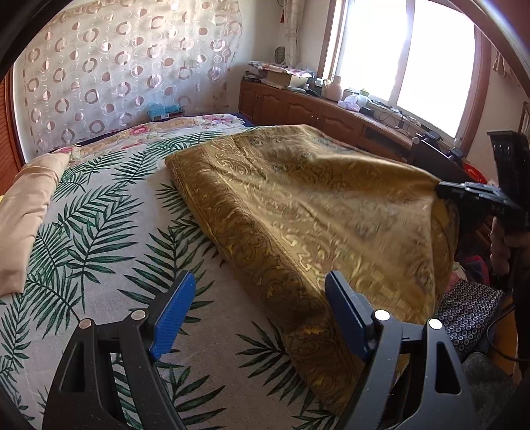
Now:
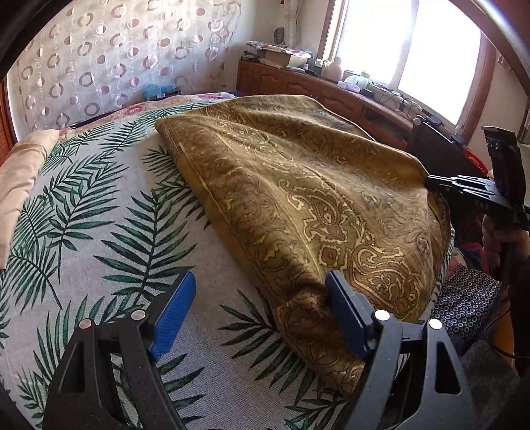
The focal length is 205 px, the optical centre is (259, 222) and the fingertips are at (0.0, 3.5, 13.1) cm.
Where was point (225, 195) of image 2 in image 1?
[227, 240]
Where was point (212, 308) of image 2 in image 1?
[230, 336]
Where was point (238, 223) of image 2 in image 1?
[240, 266]
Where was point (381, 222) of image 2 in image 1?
[379, 248]
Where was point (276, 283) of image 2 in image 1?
[282, 314]
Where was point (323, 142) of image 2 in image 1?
[323, 170]
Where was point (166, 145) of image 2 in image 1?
[175, 183]
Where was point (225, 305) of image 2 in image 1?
[241, 333]
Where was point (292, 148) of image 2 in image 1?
[290, 184]
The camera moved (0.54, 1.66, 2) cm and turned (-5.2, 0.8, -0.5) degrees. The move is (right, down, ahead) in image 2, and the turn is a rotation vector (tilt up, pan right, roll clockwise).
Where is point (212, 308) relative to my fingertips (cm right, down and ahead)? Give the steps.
Match in image 1: (230, 336)
Lens distortion: significant, but it mostly cancels in the depth
Without the rotation = (230, 336) rotated by (5.2, -0.8, 0.5) degrees = (228, 313)
Parallax in x = 228 − 212 = 16 px
Pixels from centre = 228 − 259 = -31 px
Depth = (focal length × move right − pixels from centre × move ahead) / parallax = (205 × 0.54 − (-31) × 2) / 16 = (110.7 − (-62)) / 16 = 172.7 / 16 = 10.8 cm
Right of the camera ≈ -2.7 cm
Down from the camera ≈ 4.9 cm
Offset = (right, down, depth) − fingertips = (-2.7, 4.9, 10.8) − (0.0, 3.5, 13.1) = (-2.7, 1.4, -2.3) cm
Between the fingers? maybe
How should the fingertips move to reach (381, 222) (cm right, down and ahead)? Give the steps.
Match in image 1: (379, 248)
Lens distortion: too large to triangulate
Depth by eye ≈ 16.1 cm
Right of the camera ≈ 10.9 cm
Down from the camera ≈ 0.0 cm
Offset = (right, down, depth) − fingertips = (10.9, 0.0, 16.1) − (0.0, 3.5, 13.1) = (10.9, -3.5, 3.0) cm
Between the fingers? no
